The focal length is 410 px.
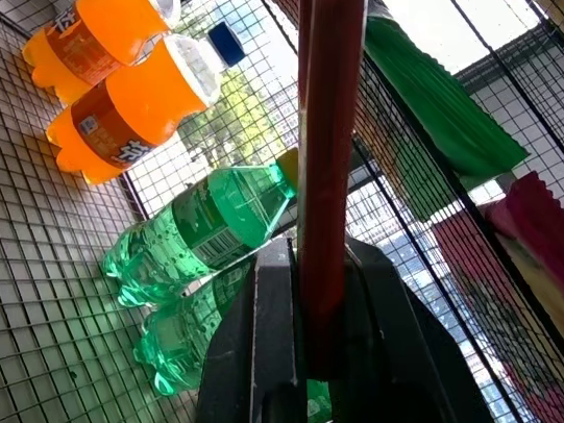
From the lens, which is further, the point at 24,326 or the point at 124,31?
the point at 124,31

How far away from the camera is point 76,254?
26.7 centimetres

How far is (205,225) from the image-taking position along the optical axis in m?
0.258

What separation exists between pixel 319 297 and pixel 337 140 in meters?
0.025

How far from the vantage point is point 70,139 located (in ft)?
0.955

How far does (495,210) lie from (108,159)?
0.256 m

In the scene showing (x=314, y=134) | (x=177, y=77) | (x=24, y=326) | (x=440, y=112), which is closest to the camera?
(x=314, y=134)

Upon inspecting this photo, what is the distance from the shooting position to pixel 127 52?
29.0cm

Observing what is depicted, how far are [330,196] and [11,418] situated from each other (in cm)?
18.3

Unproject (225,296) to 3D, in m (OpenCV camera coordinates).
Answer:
(-0.034, 0.052, 0.250)

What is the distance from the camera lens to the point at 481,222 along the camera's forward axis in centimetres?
15.8

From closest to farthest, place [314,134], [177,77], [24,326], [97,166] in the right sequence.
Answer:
[314,134]
[24,326]
[177,77]
[97,166]

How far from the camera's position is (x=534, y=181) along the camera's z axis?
13.0 cm

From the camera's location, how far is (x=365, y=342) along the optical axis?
64 mm

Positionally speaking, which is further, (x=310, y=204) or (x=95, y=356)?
(x=95, y=356)

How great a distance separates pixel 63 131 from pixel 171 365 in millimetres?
183

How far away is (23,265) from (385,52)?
0.210 metres

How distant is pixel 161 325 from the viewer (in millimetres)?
263

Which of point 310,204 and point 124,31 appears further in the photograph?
point 124,31

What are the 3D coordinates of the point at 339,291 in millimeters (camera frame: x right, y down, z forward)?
(9, 13, 68)

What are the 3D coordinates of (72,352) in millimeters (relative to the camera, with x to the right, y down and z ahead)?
(-113, 76, 218)

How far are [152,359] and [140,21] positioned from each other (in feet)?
0.759

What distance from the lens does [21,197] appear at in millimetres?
245
